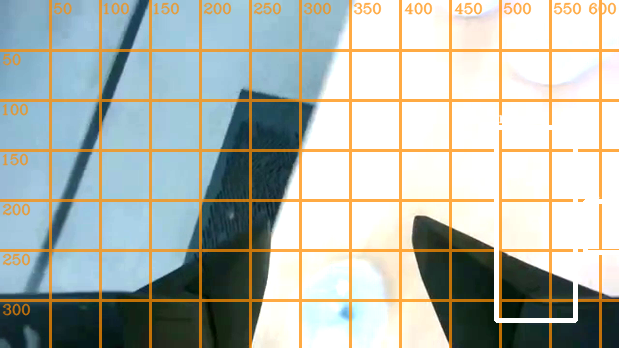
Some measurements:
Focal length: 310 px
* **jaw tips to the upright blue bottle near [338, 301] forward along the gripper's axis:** 3 cm
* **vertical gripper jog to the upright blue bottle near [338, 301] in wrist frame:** down by 6 cm
